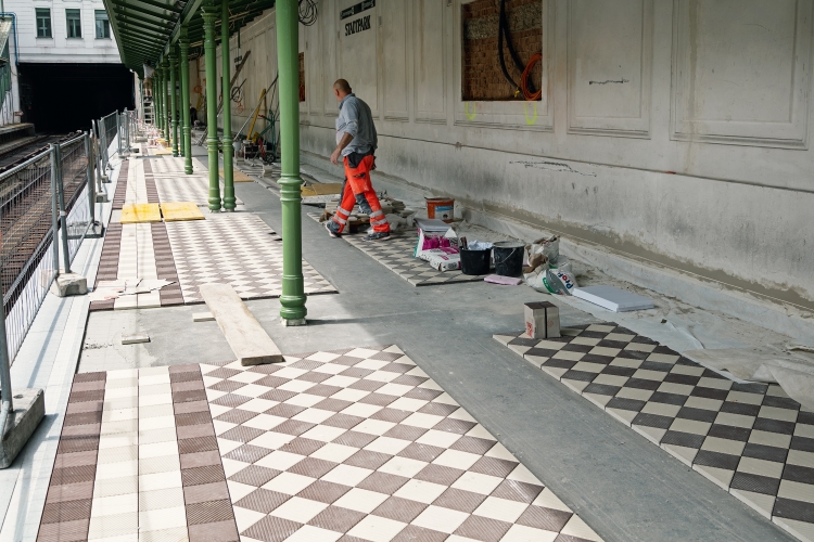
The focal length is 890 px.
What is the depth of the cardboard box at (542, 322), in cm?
617.2
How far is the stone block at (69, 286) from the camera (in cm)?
766.8
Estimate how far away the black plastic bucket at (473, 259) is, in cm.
827.3
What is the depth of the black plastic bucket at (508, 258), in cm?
816.4
